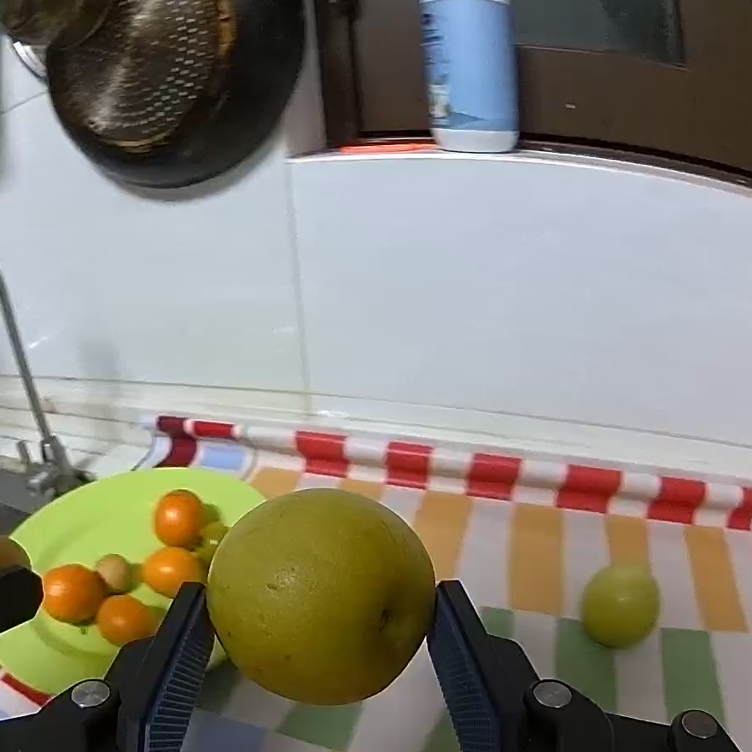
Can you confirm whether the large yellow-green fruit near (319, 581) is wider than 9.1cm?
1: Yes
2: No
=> 2
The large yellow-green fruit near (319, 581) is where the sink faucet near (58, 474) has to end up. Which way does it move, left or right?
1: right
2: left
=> 1
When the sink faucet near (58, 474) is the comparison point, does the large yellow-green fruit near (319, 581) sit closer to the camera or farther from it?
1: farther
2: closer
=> 2
